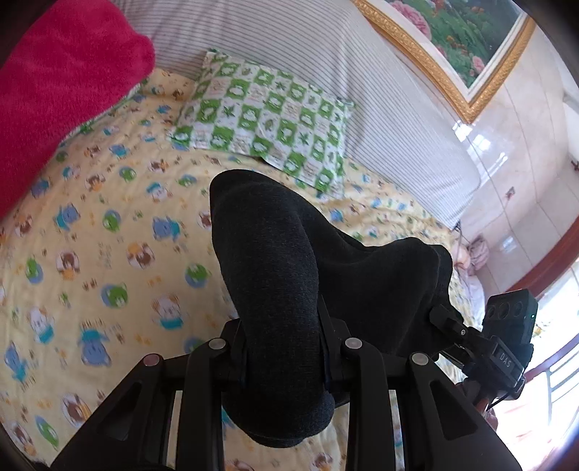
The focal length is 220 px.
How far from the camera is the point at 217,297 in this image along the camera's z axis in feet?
0.704

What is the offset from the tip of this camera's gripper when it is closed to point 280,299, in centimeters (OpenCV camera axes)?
(-0.2, -1.1, -4.1)

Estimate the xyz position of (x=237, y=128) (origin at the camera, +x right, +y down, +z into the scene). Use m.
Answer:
(-0.079, -0.193, 0.336)

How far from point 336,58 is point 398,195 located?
41.6 cm

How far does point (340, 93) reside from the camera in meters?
0.425

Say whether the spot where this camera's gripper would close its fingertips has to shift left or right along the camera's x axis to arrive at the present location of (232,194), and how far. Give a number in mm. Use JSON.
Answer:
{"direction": "left", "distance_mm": 31}

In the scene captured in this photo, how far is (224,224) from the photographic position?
122 millimetres

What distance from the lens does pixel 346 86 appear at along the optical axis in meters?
0.407

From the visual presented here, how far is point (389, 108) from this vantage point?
45.2 cm

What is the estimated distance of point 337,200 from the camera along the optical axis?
1.483ft

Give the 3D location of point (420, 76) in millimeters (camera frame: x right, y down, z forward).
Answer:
(478, -583, 510)

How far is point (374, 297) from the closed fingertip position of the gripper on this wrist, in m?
0.070

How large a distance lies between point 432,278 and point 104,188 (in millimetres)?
364

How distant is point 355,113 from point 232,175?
0.453 m

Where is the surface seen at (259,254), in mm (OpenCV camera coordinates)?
(-12, 5, 102)

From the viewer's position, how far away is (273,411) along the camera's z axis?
65 millimetres

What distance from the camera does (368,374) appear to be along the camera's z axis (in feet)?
0.204

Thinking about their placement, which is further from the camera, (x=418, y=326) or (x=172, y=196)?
(x=172, y=196)

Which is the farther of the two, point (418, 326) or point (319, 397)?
point (418, 326)

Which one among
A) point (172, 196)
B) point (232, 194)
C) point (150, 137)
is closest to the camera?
point (232, 194)

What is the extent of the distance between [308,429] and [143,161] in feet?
1.112

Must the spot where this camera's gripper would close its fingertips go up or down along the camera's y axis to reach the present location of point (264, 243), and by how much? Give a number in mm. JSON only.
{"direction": "up", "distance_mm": 34}

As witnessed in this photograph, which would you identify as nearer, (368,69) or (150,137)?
(150,137)

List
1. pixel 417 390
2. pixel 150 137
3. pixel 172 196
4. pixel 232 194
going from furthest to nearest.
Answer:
pixel 150 137, pixel 172 196, pixel 232 194, pixel 417 390

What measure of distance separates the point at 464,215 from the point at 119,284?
1529 millimetres

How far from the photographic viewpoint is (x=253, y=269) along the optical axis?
0.325 feet

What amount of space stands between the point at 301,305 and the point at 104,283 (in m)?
0.187
